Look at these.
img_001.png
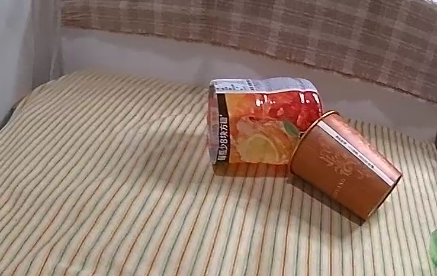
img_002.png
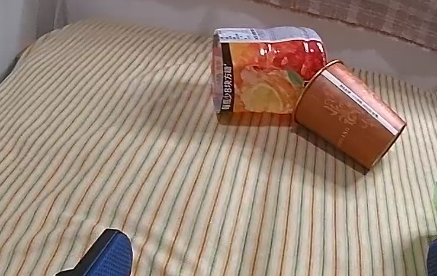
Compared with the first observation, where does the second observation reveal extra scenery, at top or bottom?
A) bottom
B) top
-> A
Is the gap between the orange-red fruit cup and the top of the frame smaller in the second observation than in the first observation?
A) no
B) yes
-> B
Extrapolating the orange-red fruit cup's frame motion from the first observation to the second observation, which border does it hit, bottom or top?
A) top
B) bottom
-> A
